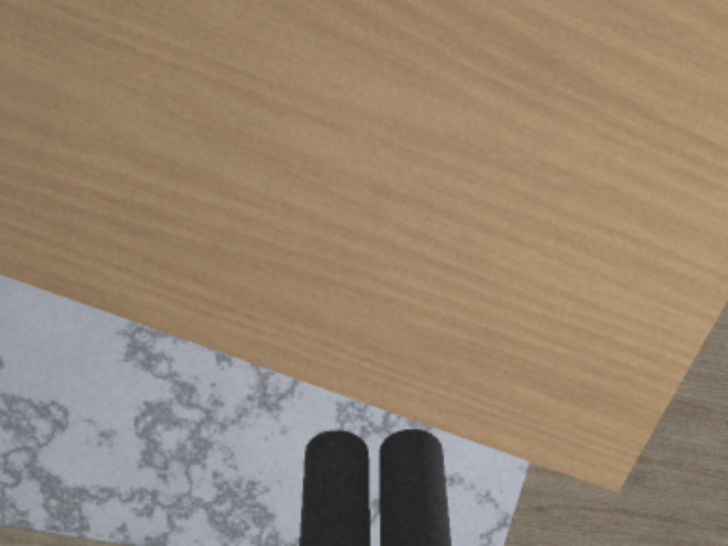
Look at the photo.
[request] Need depth of the surface at (633, 511) from the camera. Use millimetres. Leave out the unit.
[reply] 1584
[request] distance from the surface at (695, 494) to the surface at (23, 232) in millimetres? Leave out the unit.
[reply] 1278
[request] Is it the case that the surface at (695, 494) lies farther from the camera than the surface at (153, 543)?
[reply] yes
[request] Which has the lower depth value, the surface at (74, 183) or the surface at (535, 496)?
[reply] surface at (74, 183)
